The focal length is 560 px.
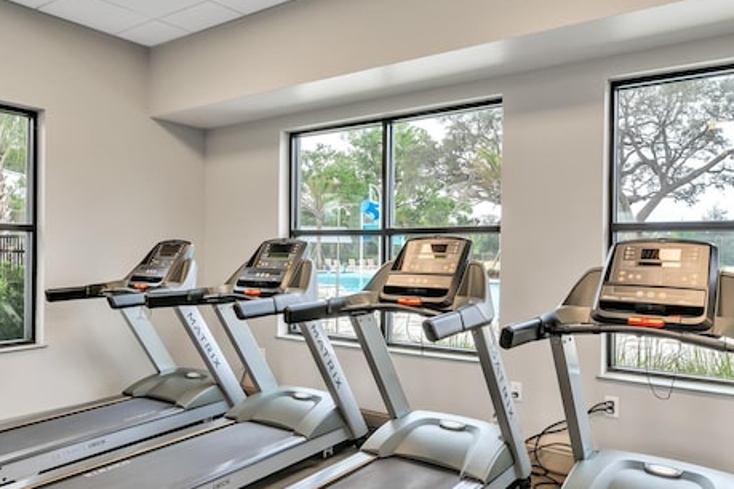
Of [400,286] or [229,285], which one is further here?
[229,285]

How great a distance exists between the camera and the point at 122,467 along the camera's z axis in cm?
326

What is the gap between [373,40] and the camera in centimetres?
389

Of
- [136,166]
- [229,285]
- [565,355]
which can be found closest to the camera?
[565,355]

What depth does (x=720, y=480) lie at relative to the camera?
108 inches

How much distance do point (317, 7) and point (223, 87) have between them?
112 cm

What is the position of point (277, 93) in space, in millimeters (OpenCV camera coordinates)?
(-722, -1214, 4552)

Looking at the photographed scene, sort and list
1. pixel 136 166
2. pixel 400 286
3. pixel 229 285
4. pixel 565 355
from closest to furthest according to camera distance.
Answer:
1. pixel 565 355
2. pixel 400 286
3. pixel 229 285
4. pixel 136 166

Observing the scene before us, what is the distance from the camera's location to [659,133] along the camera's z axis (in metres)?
3.60

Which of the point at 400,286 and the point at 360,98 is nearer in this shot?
the point at 400,286

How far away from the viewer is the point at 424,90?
4.45m

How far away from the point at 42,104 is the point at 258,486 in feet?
11.4

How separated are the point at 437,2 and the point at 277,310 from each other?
2.21 metres

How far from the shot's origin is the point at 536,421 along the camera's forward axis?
3.79 meters

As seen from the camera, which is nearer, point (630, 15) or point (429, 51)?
point (630, 15)

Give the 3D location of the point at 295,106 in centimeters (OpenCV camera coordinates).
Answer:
(-64, -122, 499)

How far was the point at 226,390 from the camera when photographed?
176 inches

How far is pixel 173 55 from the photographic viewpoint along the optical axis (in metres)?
5.19

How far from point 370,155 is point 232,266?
1.81m

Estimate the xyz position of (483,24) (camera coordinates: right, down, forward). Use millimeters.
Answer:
(700, -1320, 3417)

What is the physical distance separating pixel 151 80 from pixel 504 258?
12.1 ft

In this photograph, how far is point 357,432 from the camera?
3977mm

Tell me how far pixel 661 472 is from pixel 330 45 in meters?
3.38
